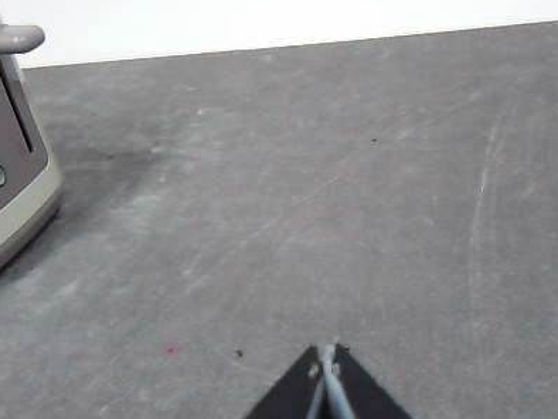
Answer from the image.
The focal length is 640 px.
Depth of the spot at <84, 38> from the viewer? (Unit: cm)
Roughly 81.1 cm from the viewpoint.
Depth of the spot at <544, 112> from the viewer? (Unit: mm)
The depth is 505 mm.
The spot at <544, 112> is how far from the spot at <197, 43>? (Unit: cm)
approx 43.9 cm
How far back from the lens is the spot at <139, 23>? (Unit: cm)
Somewhere near 79.0 cm.
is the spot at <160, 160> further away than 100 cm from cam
No.
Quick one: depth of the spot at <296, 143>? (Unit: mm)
Roughly 525 mm.
